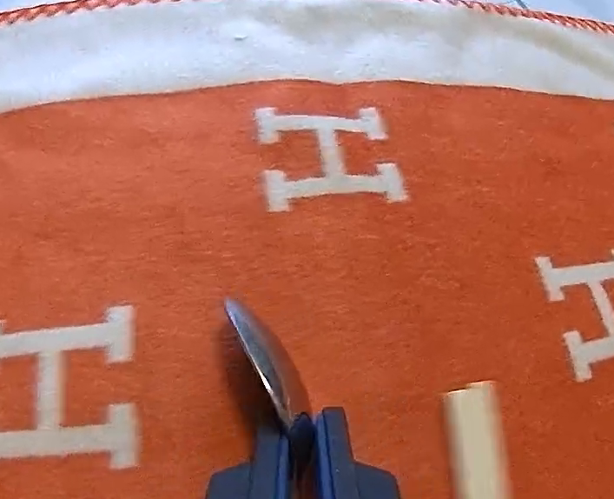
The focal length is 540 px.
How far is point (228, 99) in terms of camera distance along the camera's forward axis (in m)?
0.19

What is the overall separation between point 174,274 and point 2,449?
0.07 m

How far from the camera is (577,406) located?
5.58 inches

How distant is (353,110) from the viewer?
0.638 ft

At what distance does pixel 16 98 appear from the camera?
0.583ft

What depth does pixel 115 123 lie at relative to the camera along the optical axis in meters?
0.18

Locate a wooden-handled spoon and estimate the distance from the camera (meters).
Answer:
(267, 366), 0.121 meters

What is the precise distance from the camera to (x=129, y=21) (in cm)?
21.1

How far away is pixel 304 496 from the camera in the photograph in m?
0.12

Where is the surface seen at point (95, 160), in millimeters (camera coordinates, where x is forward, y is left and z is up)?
(166, 69, 30)

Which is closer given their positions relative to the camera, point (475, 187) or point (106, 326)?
point (106, 326)

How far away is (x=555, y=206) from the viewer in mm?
185

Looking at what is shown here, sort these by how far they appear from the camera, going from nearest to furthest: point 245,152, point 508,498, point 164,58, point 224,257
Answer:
1. point 508,498
2. point 224,257
3. point 245,152
4. point 164,58

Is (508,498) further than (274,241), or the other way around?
(274,241)

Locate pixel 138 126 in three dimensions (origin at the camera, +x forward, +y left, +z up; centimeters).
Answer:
(17.6, 5.8, 4.3)

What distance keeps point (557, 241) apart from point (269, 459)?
5.18 inches

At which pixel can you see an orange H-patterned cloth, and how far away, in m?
(119, 187), 0.161 m

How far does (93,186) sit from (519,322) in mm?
140

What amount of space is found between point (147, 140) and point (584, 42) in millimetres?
250
